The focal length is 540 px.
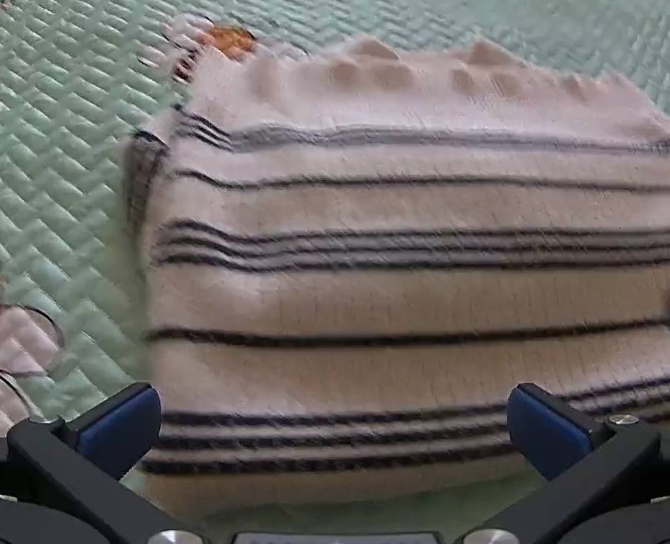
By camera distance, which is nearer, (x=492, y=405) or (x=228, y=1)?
(x=492, y=405)

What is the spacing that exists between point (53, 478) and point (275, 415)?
14.7cm

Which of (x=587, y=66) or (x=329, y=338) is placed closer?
(x=329, y=338)

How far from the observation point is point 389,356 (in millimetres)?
238

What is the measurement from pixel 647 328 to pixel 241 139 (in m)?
0.26

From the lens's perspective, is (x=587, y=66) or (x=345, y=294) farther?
(x=587, y=66)

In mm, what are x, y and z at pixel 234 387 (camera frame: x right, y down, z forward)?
(-42, 48, 220)

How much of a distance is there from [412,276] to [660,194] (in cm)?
20.1

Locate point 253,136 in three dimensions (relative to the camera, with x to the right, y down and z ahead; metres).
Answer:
(-0.049, -0.082, 0.314)

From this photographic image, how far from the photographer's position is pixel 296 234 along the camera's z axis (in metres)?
0.27

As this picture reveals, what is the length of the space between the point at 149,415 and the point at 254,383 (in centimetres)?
9.4

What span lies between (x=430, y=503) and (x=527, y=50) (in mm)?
422

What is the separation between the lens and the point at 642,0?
23.05 inches

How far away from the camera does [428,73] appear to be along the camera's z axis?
0.39m

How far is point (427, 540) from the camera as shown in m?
0.06

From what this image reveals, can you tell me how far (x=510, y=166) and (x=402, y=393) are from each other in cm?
15.6

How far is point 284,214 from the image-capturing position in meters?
0.27

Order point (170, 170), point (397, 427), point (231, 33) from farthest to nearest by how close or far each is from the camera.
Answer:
1. point (231, 33)
2. point (170, 170)
3. point (397, 427)

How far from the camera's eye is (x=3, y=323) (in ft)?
0.89

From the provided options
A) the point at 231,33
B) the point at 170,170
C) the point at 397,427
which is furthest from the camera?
the point at 231,33

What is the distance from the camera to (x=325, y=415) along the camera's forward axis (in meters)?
0.22

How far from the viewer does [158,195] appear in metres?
0.28

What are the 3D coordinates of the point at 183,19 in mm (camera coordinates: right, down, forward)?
(-143, -236, 453)
